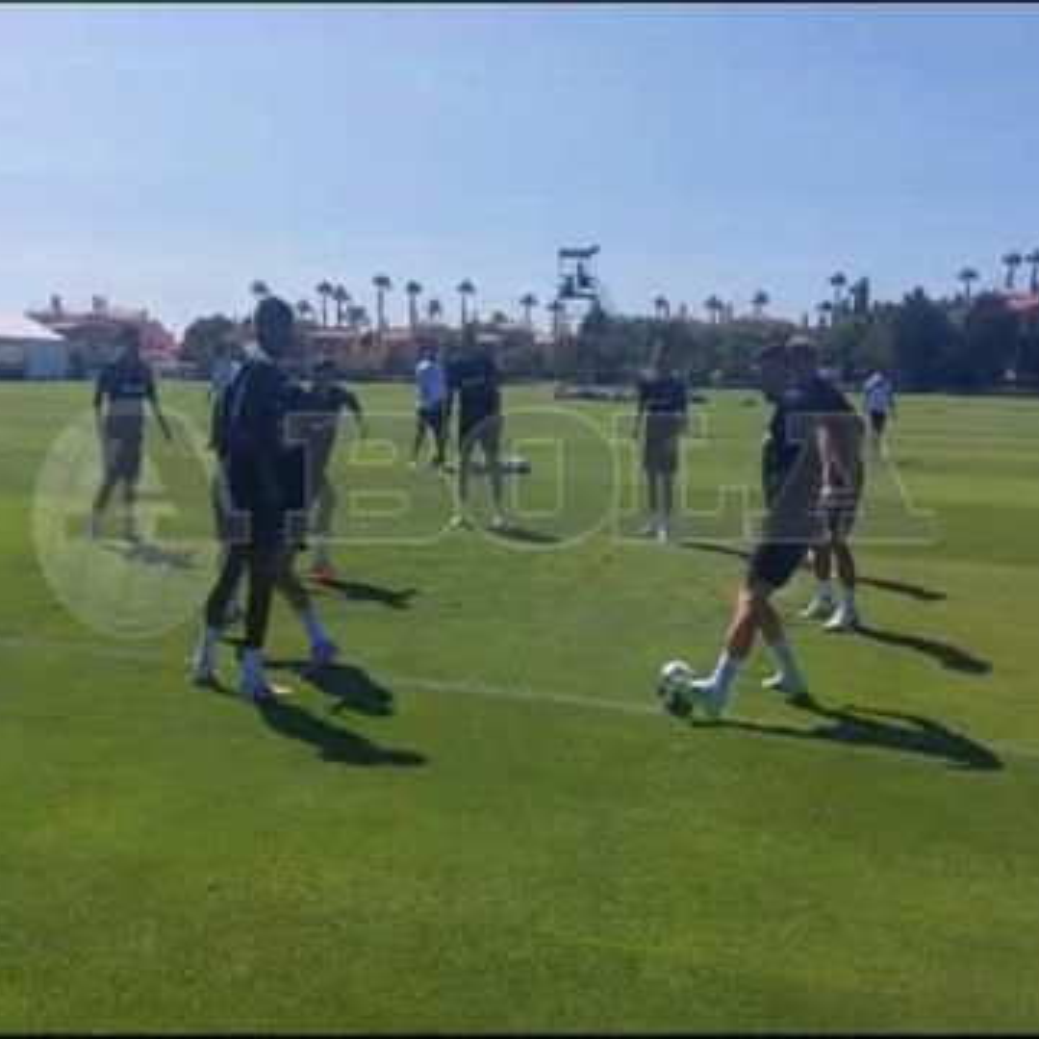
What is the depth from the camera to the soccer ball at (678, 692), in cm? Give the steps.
Edges: (677, 660), (675, 716)
Actual size parallel to the image plane ≈ 30.7 cm
Apparent size = √((677 − 675)² + (716 − 660)²) = 56 px
Focal length ≈ 1540 px
Depth = focal length × actual size ÷ apparent size = 1540 × 30.7 ÷ 56 = 844.2 cm
